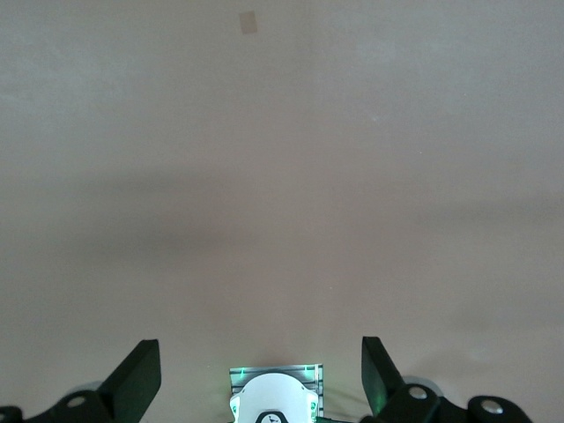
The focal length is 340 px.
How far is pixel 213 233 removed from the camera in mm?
617

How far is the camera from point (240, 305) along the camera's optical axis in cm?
66.6

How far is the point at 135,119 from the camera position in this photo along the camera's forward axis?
549 mm

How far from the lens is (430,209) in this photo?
2.003 feet

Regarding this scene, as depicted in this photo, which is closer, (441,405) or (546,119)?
(441,405)

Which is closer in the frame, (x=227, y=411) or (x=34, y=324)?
(x=34, y=324)

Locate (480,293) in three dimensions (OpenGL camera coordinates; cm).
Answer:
(38.7, -15.3, -66.9)

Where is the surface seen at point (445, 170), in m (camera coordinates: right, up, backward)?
(0.278, 0.078, -0.588)

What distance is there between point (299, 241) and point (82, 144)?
40.2 centimetres

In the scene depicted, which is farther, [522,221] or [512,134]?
[522,221]

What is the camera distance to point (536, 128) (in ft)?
1.863

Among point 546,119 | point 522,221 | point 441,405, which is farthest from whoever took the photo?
point 522,221

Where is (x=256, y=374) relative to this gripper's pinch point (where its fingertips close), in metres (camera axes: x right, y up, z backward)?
(-0.049, -0.276, -0.559)

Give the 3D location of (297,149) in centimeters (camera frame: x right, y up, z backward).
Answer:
(2.1, 11.0, -57.1)

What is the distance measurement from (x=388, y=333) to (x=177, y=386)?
0.461 m

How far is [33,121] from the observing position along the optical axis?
0.546 m

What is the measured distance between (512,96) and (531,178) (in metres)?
0.151

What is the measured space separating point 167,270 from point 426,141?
20.26 inches

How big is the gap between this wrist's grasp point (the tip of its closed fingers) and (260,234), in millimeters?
457

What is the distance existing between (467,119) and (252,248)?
428 millimetres

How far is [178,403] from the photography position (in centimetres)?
74.5

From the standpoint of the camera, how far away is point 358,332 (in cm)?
69.3

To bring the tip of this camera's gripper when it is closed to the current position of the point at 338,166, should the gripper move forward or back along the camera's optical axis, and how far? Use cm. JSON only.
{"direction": "forward", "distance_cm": 41.8}

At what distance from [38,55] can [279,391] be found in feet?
2.363

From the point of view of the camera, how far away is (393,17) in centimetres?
50.9

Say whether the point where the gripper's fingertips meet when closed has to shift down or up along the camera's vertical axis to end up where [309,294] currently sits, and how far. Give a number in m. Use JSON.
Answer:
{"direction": "down", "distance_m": 0.092}

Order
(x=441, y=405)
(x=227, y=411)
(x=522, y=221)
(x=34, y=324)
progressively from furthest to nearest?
(x=227, y=411) → (x=34, y=324) → (x=522, y=221) → (x=441, y=405)
